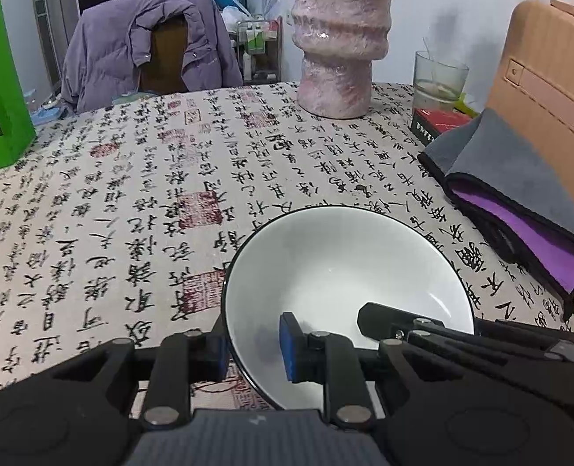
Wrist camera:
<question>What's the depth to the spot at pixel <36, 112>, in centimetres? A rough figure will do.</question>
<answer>196 cm or so.</answer>
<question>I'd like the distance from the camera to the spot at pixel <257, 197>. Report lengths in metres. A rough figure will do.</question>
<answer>I'd say 0.32 m.</answer>
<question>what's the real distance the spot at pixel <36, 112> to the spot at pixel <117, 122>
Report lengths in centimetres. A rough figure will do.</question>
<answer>Close to 246 cm.</answer>
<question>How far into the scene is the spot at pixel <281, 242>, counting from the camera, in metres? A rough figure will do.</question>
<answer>0.16 m.</answer>
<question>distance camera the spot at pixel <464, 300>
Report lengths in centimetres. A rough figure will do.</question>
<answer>Maybe 14 cm.</answer>
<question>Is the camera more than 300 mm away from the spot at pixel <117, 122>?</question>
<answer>yes</answer>
